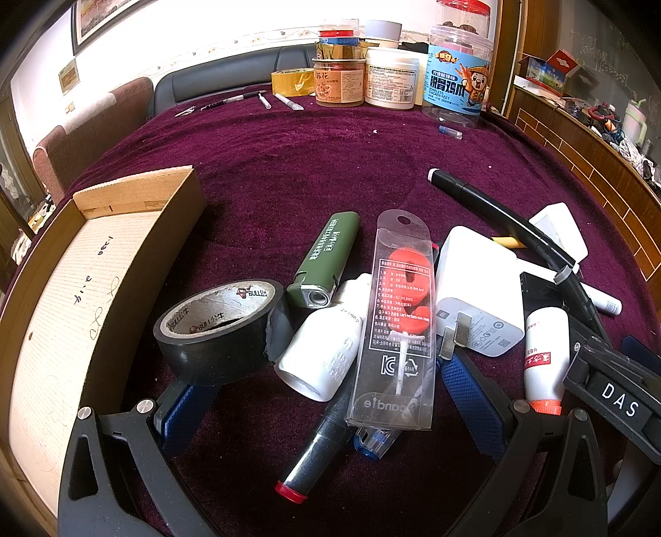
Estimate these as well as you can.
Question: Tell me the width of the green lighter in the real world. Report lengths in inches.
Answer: 0.7 inches

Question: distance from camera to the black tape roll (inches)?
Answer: 2.8 inches

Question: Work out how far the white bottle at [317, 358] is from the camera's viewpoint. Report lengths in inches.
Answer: 3.4 inches

